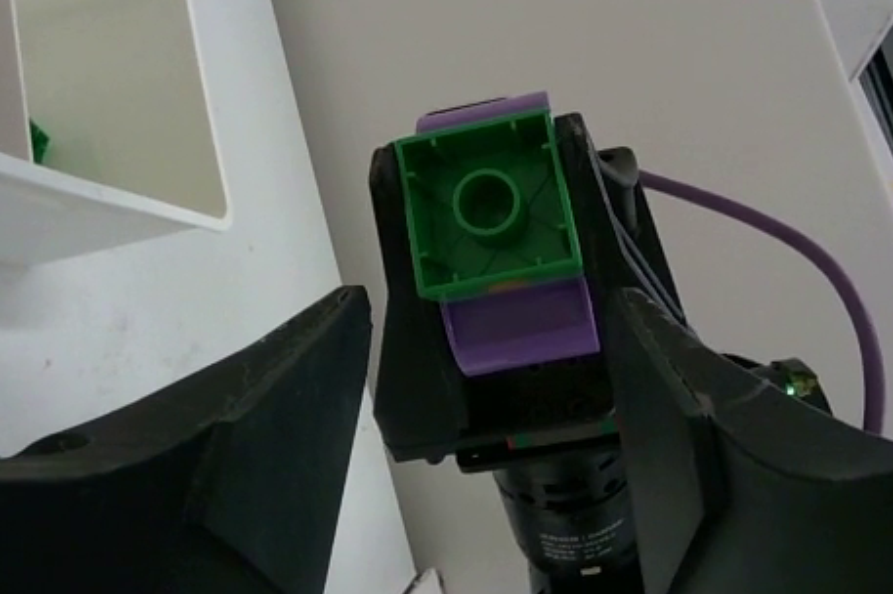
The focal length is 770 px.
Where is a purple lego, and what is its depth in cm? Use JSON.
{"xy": [499, 333], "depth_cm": 16.9}
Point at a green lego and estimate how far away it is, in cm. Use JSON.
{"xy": [491, 225], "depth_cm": 15.8}
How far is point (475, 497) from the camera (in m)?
0.760
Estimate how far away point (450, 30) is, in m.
0.816
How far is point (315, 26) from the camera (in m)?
0.835
